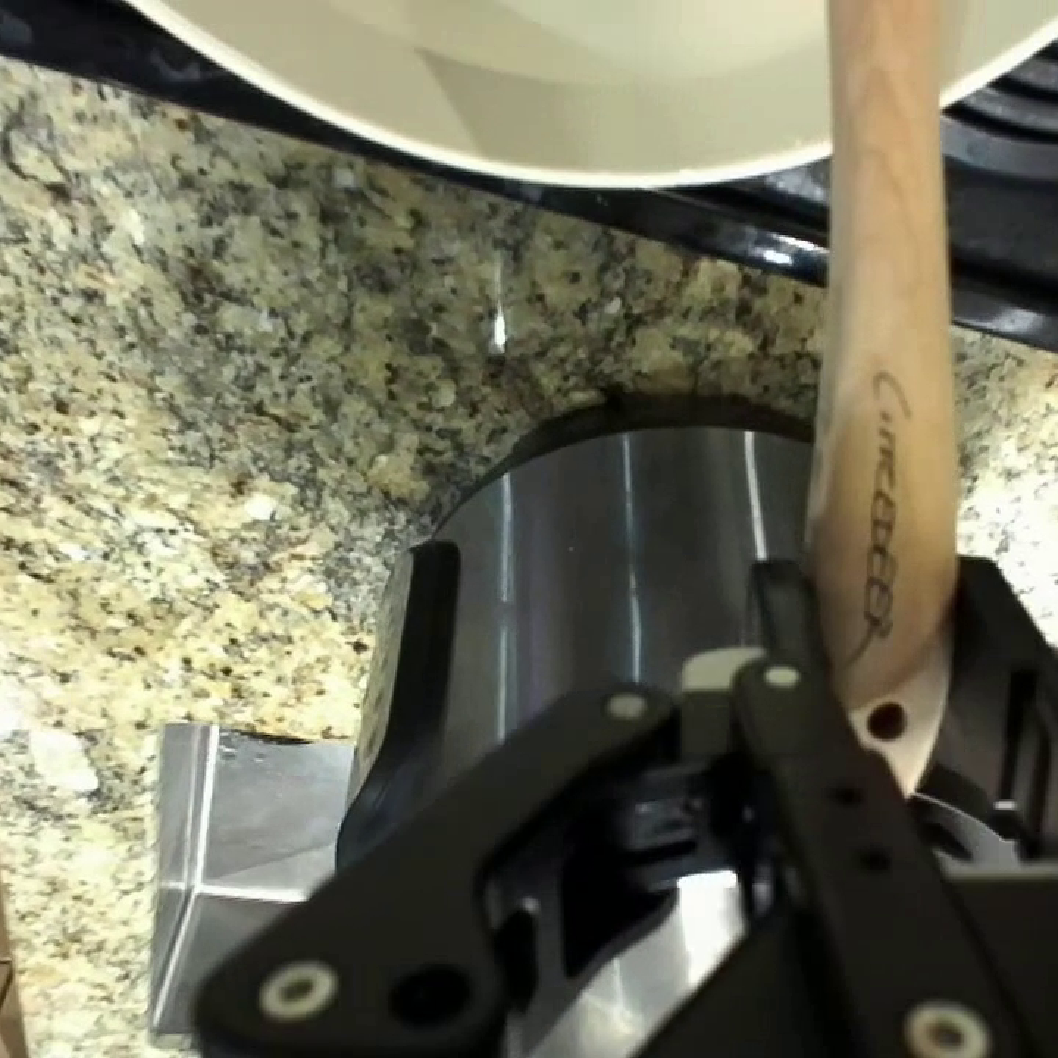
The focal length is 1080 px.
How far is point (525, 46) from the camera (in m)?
0.273
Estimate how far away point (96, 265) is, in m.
0.391
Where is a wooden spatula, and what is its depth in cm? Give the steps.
Pixel: (880, 504)
Endpoints: (820, 392), (952, 397)
Apparent span = √((952 − 820)² + (397 − 392)²) = 132 px
Physical span ≈ 2.0 cm
Distance from the camera = focal length × physical span ÷ apparent span = 1080 × 2.0 ÷ 132 = 16.4 cm
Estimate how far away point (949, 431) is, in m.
0.164
